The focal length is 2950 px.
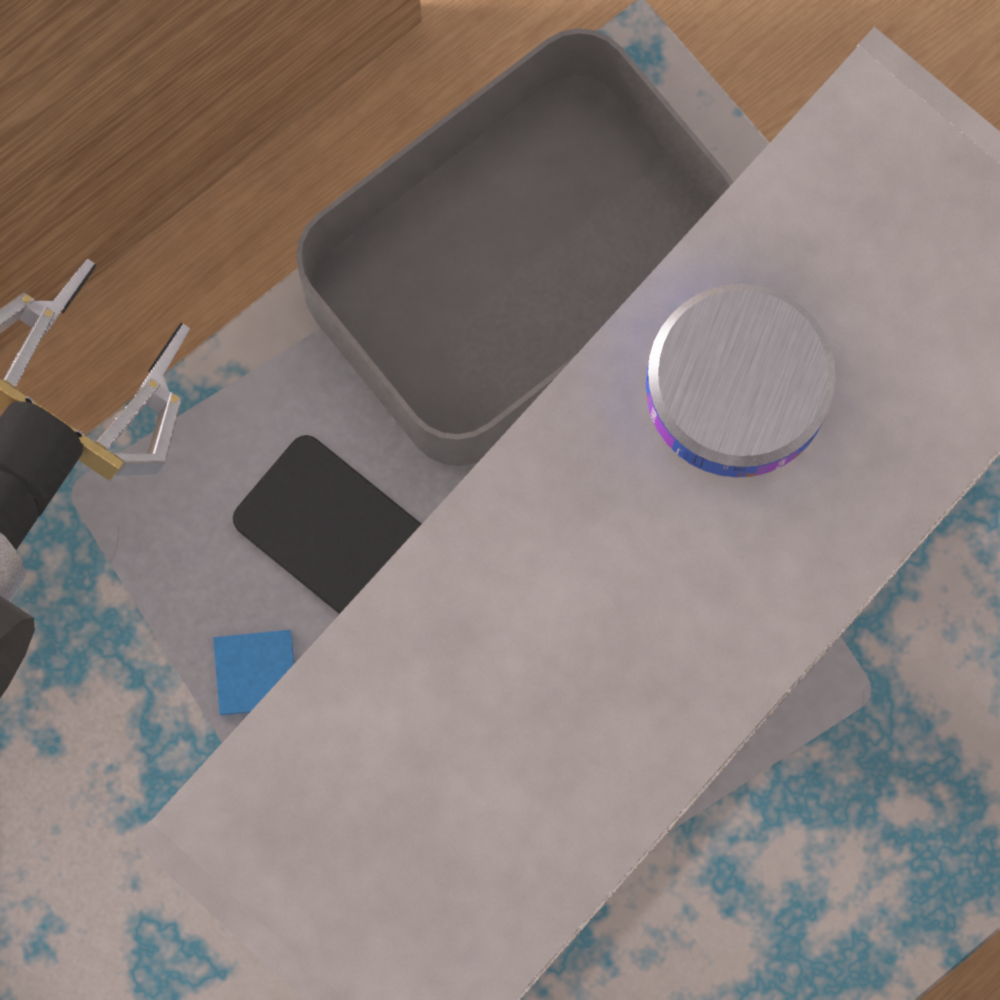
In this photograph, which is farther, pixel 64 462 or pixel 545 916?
pixel 64 462

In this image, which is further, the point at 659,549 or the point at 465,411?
the point at 465,411

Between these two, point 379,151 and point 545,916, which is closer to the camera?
point 545,916

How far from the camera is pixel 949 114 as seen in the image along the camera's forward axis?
139.3 centimetres

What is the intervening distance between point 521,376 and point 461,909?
24.91 inches

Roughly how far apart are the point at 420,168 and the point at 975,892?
57.9 cm

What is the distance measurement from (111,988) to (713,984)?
375 mm

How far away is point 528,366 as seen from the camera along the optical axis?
6.238 feet

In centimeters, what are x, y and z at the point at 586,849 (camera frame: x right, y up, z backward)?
(3.9, -15.8, -133.1)

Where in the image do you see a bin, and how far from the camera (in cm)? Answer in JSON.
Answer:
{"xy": [505, 240], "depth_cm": 191.7}

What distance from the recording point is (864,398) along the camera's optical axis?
1369 millimetres

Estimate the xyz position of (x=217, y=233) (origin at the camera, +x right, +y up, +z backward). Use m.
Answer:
(-0.248, 0.234, -2.593)

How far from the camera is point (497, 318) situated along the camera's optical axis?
1907mm

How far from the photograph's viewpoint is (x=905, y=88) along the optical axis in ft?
4.579

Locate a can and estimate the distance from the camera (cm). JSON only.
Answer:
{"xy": [740, 380], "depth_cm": 133.4}

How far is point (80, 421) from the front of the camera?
8.408ft

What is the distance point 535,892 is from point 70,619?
2.061 ft

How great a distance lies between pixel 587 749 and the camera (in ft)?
4.393

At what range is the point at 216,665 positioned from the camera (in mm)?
1861
